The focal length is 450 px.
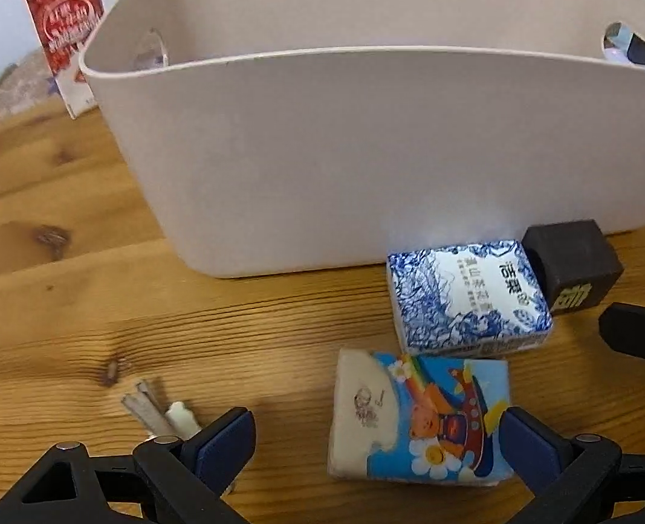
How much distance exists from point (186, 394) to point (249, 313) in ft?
0.15

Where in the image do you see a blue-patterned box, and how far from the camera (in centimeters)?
(468, 289), 17.6 centimeters

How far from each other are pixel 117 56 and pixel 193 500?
0.17 metres

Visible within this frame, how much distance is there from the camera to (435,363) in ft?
0.52

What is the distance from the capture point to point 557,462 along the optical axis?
8.9cm

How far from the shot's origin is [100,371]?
0.612ft

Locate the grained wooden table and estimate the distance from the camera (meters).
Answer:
(48,286), 0.220 meters

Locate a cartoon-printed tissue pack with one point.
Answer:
(422, 416)

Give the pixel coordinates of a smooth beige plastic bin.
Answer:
(380, 153)

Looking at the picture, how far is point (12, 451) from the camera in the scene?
0.16 meters

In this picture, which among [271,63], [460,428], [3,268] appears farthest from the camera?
[3,268]

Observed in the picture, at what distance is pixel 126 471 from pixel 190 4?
0.27 metres

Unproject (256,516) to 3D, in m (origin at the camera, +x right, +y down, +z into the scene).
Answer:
(-0.027, 0.093, 0.147)

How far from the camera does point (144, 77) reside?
11.2 cm

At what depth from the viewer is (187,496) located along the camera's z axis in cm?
7.3

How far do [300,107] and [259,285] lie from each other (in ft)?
0.34

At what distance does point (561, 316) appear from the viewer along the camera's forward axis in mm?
189

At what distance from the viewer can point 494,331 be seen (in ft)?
0.54

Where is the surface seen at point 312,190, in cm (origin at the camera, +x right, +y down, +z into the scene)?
(-0.4, -2.5, 15.6)

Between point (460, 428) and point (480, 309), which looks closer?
point (460, 428)

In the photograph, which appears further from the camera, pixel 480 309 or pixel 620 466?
pixel 480 309
